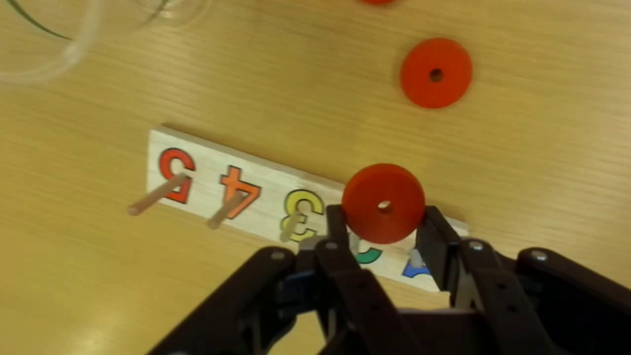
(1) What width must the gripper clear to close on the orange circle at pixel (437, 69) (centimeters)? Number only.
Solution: 3.7
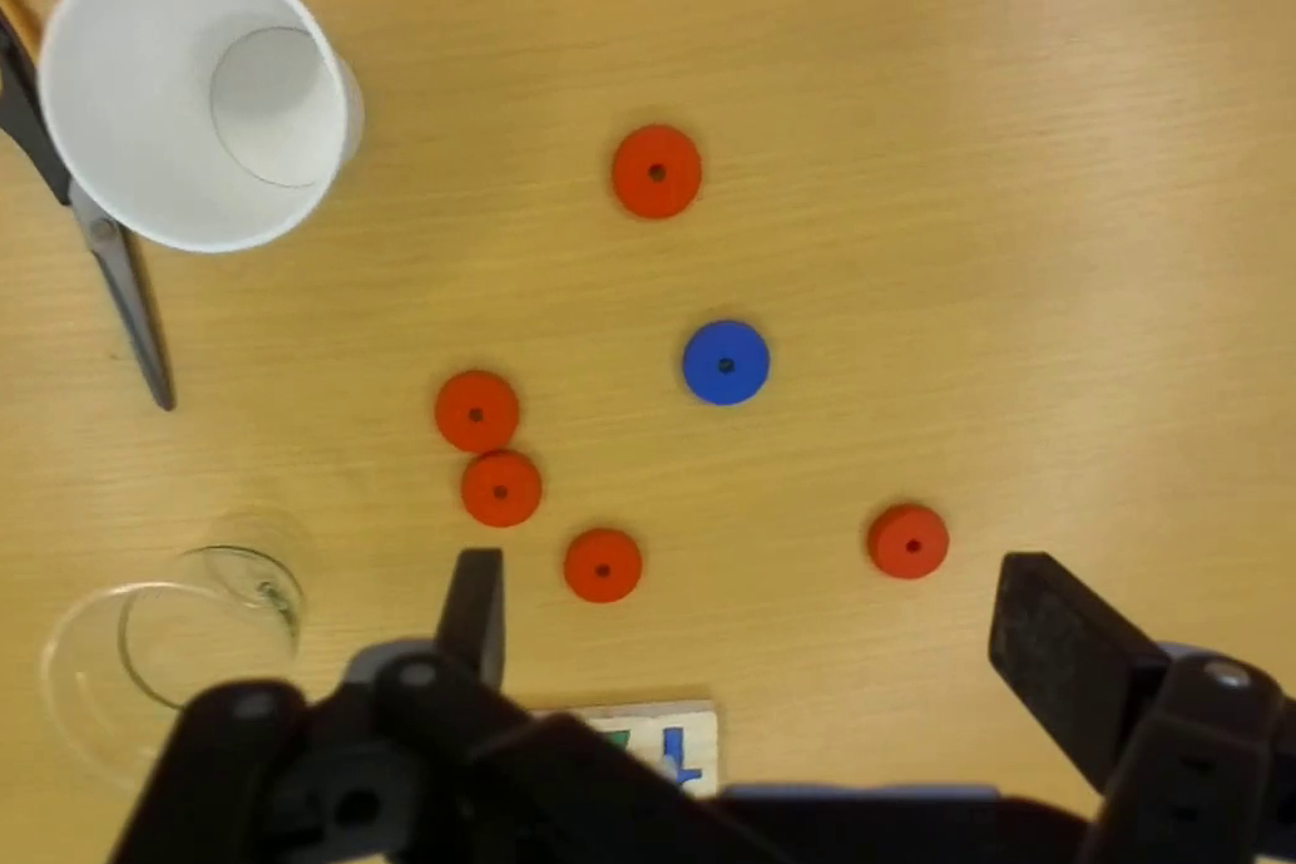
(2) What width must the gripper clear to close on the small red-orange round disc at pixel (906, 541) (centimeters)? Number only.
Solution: 3.8
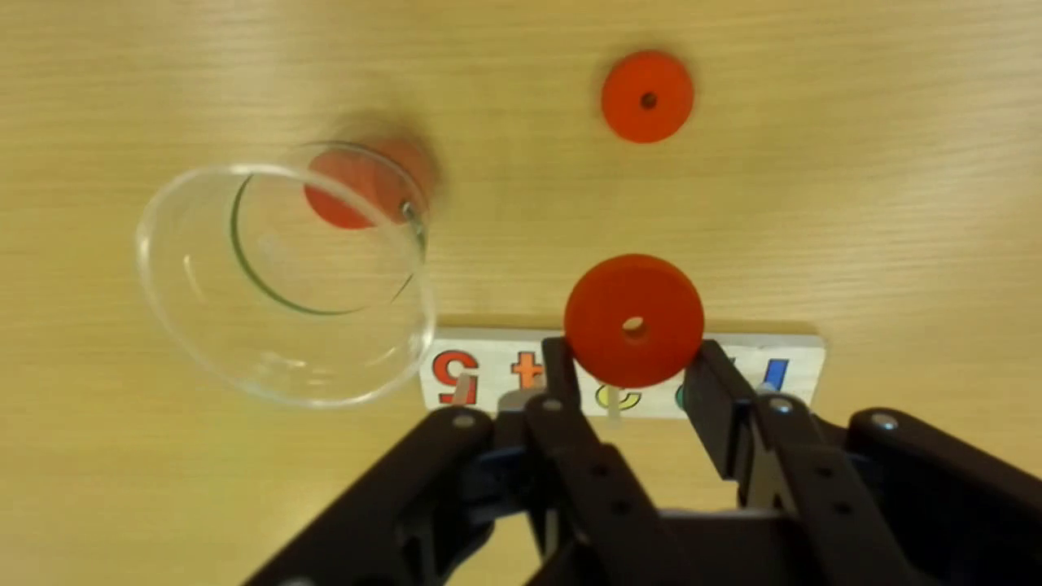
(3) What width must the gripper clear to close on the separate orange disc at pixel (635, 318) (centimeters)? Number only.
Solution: 3.5
